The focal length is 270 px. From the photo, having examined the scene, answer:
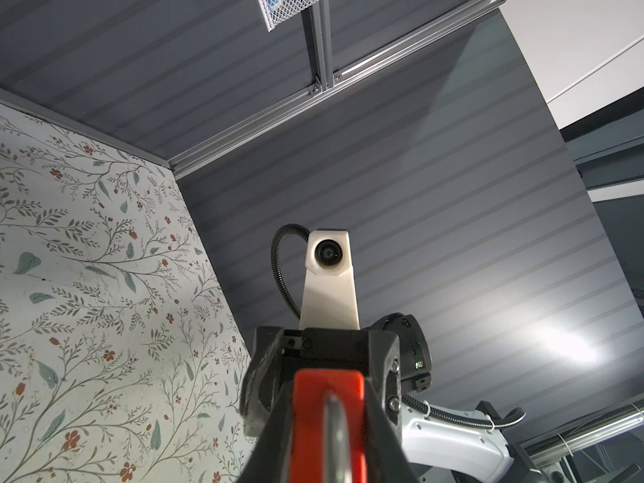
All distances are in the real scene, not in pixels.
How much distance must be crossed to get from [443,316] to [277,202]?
1.711ft

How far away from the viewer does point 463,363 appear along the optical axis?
0.701 metres

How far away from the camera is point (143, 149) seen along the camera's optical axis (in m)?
0.644

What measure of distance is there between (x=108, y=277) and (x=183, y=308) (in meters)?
0.153

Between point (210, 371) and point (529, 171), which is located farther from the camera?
point (529, 171)

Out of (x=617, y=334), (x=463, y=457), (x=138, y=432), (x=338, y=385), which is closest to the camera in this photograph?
(x=338, y=385)

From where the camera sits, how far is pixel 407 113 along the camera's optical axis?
70.2cm

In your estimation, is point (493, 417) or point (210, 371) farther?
point (210, 371)

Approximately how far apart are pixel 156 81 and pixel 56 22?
0.485 feet

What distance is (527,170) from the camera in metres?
0.677

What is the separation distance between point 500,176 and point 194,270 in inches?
30.46

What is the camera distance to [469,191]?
2.269ft

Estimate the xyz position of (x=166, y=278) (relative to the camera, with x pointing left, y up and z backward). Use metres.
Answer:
(0.290, -0.065, -0.510)

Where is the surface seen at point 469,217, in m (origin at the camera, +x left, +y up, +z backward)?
(-0.379, 0.058, -0.693)

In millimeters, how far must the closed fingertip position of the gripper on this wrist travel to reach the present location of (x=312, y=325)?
113

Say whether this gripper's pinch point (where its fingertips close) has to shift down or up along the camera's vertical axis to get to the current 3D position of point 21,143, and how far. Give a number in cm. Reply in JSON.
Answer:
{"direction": "up", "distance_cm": 17.0}

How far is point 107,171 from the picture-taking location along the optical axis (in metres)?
0.477

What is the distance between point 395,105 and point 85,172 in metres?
0.669

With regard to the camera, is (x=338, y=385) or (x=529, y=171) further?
(x=529, y=171)

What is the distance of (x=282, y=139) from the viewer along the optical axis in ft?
2.395

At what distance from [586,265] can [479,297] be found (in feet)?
0.876

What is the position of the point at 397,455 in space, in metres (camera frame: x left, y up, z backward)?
(-0.018, -0.046, -0.062)

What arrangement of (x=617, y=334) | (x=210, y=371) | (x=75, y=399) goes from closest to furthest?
(x=75, y=399)
(x=210, y=371)
(x=617, y=334)

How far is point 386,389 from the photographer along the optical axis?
0.167 meters

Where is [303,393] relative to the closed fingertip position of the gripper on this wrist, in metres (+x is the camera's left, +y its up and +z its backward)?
(0.005, 0.010, 0.016)

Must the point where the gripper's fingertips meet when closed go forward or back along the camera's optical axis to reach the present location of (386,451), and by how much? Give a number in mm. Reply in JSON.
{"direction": "back", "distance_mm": 31}

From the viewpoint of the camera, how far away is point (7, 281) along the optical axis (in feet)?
0.921
